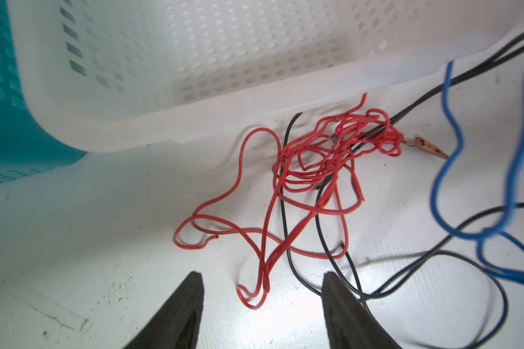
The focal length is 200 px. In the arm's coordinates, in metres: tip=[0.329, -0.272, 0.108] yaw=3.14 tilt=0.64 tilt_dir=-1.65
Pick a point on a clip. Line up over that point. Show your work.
Clip: pixel (425, 148)
Spot straight below the gripper: (256, 245)
Error right in the picture ≈ 0.172 m
Error up in the picture ≈ 0.087 m
Picture right, in the arm's axes = (cos(yaw), sin(yaw)) = (cos(3.14), sin(3.14)) = (-1.000, 0.002)
Picture up, in the arm's axes = (-sin(yaw), cos(yaw)) = (-0.002, -1.000)
Move = error right · picture right + error up · picture up = 0.172 · (-1.000, 0.002) + 0.087 · (-0.002, -1.000) = (-0.172, -0.087) m
Target = tip + move = (0.329, -0.272) + (-0.172, -0.087) = (0.157, -0.359) m
Distance to move = √((-0.172)² + (-0.087)²) = 0.193 m
Lined up to begin with (within 0.02 m)? 0.193 ≥ 0.02, so no
